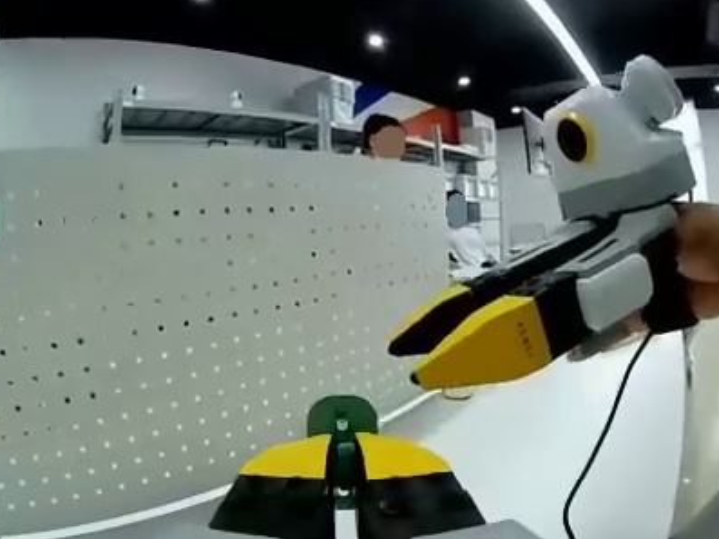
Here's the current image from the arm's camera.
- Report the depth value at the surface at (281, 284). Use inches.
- Approx. 15.7in
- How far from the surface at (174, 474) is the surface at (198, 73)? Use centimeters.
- Approx. 304.4cm
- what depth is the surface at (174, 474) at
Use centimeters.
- Approx. 31.8cm
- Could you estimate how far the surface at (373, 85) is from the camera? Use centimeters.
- Approx. 388.4cm
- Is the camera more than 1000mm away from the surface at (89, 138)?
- Yes
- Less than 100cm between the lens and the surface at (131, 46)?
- No
